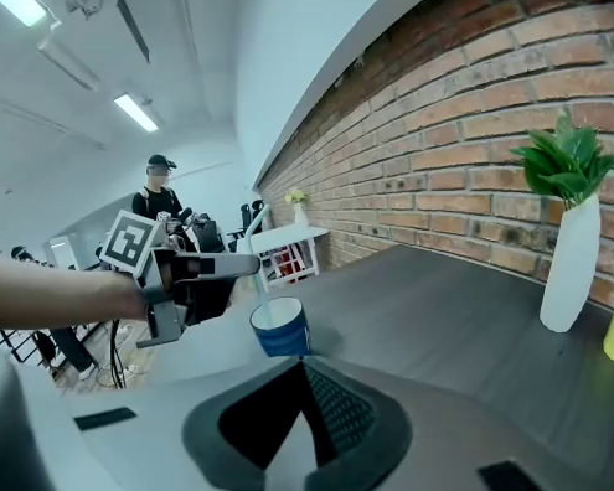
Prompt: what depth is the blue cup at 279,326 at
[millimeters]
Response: 218 mm

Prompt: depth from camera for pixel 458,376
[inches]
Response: 6.5 in

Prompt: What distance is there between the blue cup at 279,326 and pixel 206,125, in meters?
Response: 4.745 m

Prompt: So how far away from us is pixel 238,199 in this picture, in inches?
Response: 157.2 in

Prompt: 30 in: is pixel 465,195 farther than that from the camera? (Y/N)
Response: N

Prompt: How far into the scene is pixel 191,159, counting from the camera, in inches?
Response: 137.3 in

